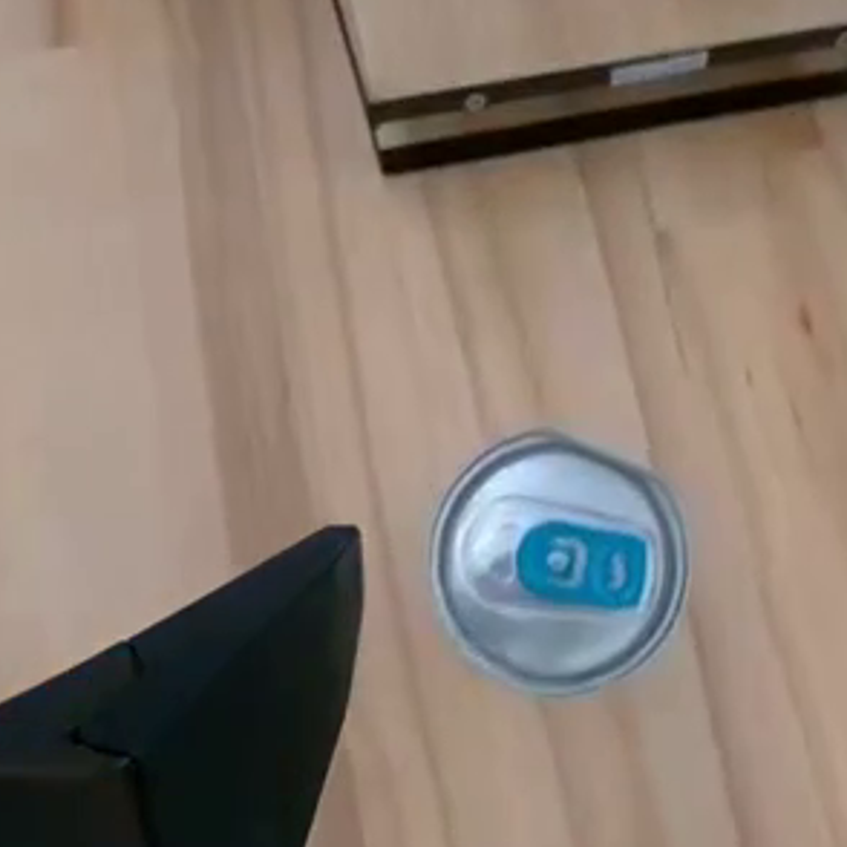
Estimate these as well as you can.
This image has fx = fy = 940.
The physical width of the canned beverage at 557,534 comes out to 5.1 centimeters.
Relative to the camera, the canned beverage at 557,534 sits at a depth of 18.5 centimeters.
